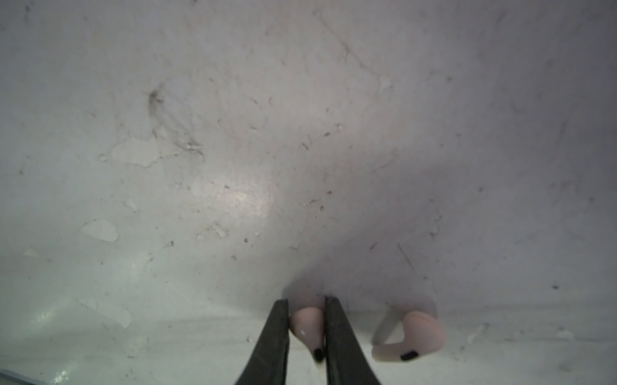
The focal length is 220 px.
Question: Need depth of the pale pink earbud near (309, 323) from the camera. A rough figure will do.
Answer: The distance between the lens and the pale pink earbud near (309, 323) is 9 centimeters.

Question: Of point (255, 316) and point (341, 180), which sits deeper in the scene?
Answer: Measured from the camera, the farther of point (255, 316) and point (341, 180) is point (255, 316).

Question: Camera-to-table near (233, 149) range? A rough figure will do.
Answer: The table near (233, 149) appears at a camera distance of 8 centimeters.

